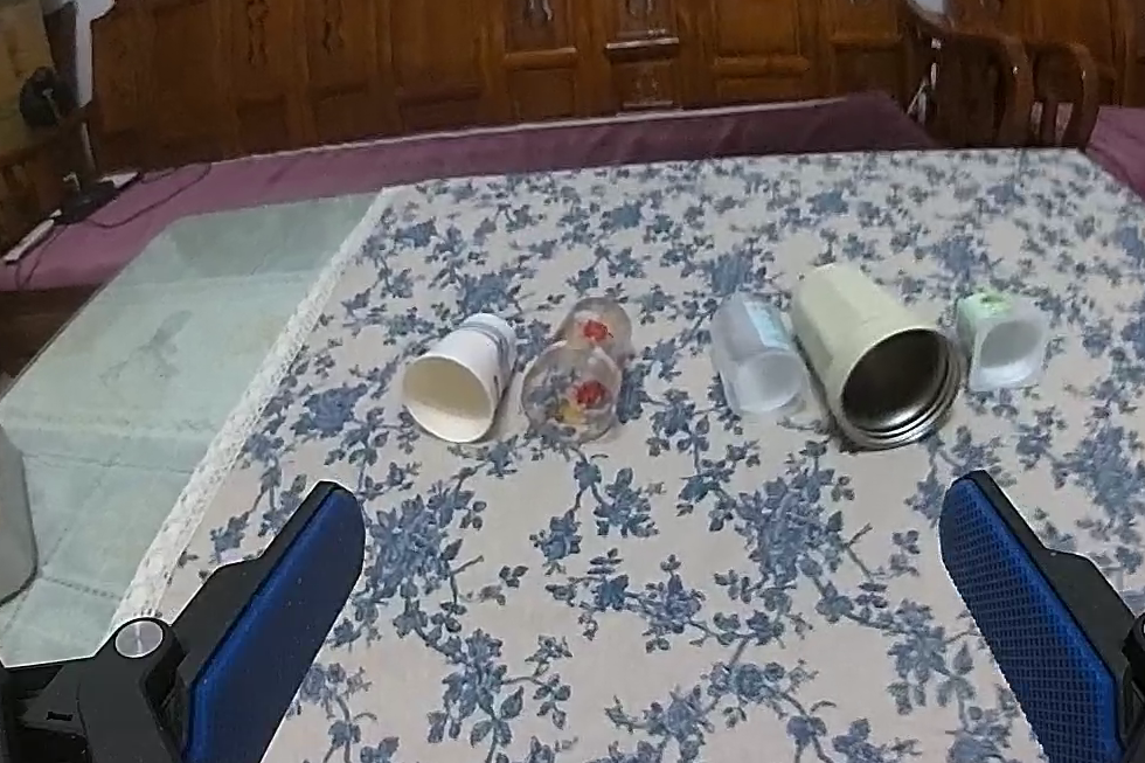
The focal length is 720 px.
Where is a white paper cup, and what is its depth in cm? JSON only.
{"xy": [457, 381], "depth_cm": 47.1}
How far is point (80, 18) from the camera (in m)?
1.475
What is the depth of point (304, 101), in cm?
152.6
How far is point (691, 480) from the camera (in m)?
0.444
